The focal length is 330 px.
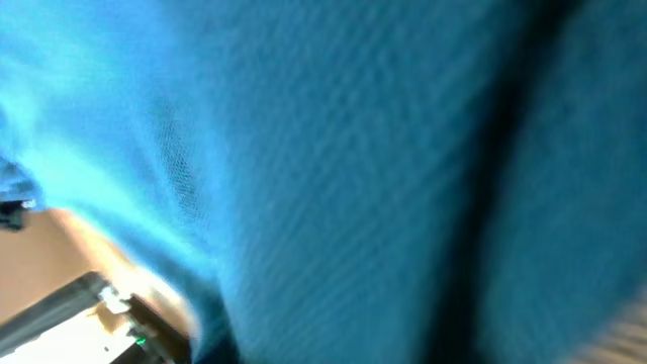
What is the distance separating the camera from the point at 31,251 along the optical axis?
2.418 ft

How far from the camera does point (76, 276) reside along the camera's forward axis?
0.820 metres

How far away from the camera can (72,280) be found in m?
0.815

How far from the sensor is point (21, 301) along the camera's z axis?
28.63 inches

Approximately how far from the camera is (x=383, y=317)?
0.070m

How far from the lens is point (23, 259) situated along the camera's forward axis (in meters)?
0.725
